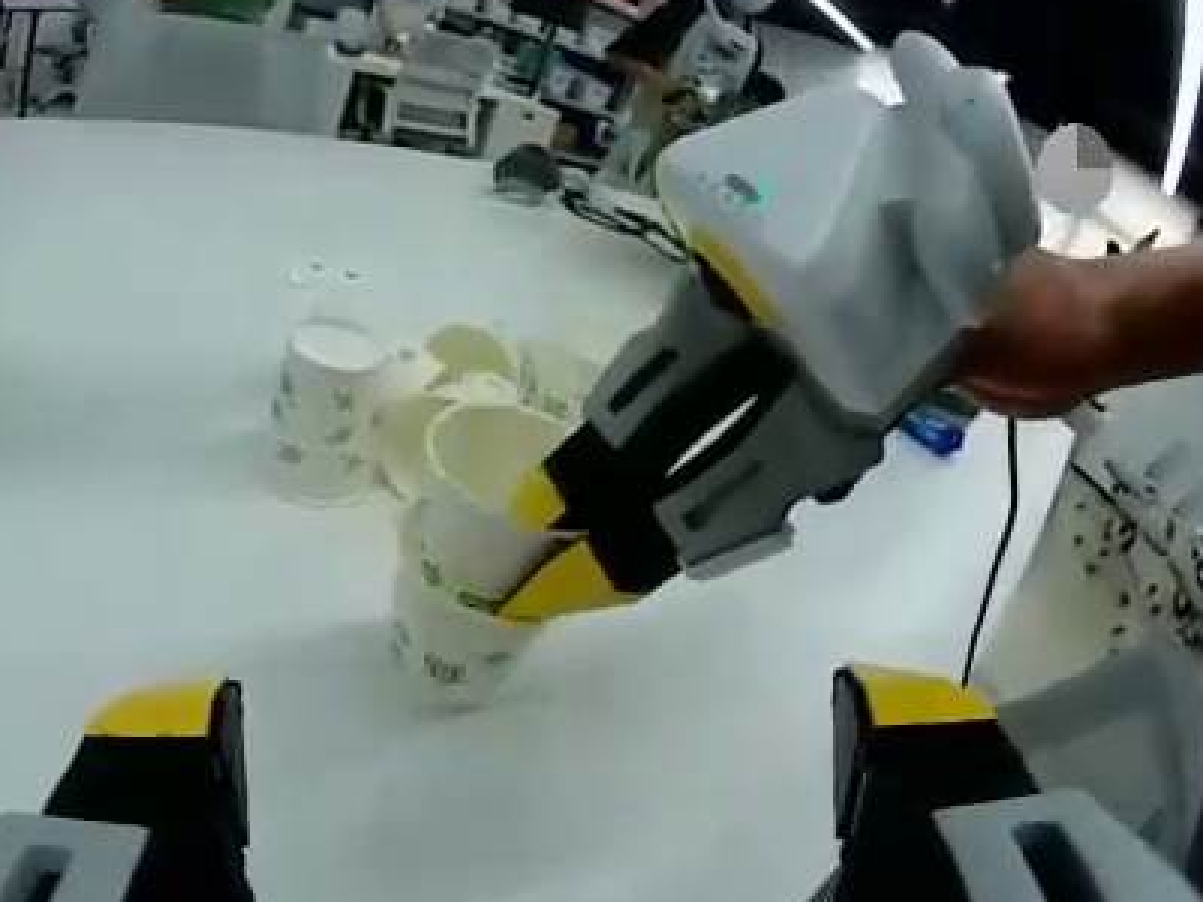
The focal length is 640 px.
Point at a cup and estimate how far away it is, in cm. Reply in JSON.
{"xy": [332, 359], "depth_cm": 31.2}
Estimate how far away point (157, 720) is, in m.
0.080
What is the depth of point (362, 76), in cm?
258.3
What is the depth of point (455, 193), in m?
0.989
